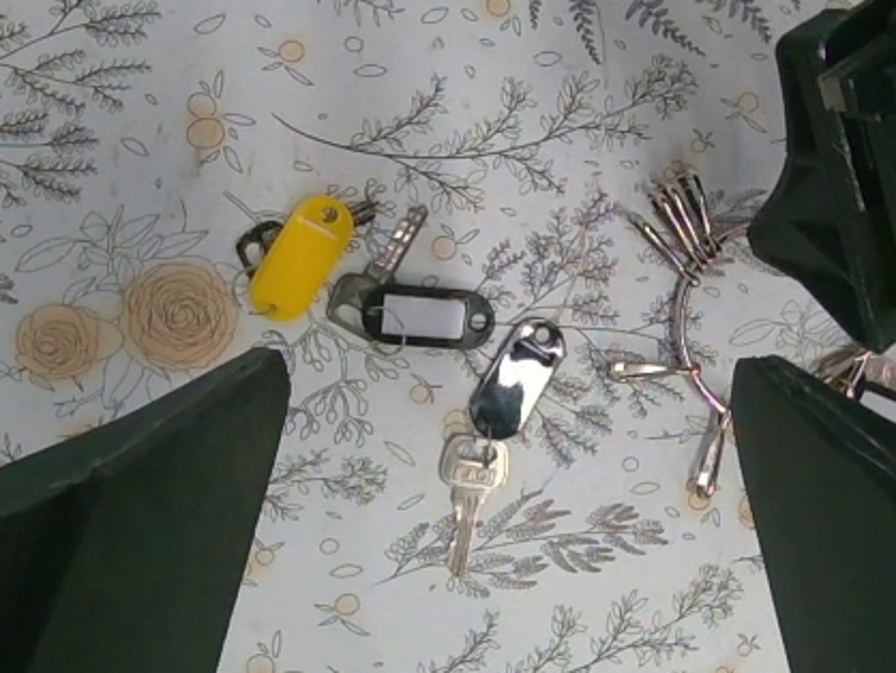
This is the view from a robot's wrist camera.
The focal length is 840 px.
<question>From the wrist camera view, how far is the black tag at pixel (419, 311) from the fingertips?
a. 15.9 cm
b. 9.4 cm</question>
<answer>a. 15.9 cm</answer>
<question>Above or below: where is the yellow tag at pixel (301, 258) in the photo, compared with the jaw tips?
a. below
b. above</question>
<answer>b. above</answer>
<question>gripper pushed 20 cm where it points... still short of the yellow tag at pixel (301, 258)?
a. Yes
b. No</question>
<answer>b. No</answer>
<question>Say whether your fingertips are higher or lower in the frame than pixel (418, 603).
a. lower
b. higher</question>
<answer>b. higher</answer>
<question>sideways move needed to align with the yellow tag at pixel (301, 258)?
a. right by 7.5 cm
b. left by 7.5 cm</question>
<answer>b. left by 7.5 cm</answer>
